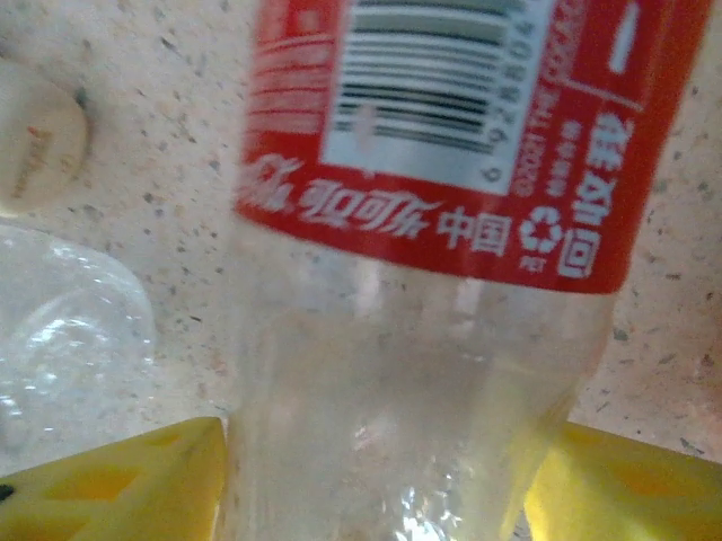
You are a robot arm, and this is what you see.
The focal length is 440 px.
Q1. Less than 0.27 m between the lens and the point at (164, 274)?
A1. Yes.

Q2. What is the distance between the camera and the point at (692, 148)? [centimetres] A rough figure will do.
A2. 10

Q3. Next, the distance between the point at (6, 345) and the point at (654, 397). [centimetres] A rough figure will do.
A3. 17

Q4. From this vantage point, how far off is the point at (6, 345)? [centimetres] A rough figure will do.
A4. 12

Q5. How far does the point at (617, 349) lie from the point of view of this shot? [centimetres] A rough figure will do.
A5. 11

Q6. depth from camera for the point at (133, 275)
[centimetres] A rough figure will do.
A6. 12

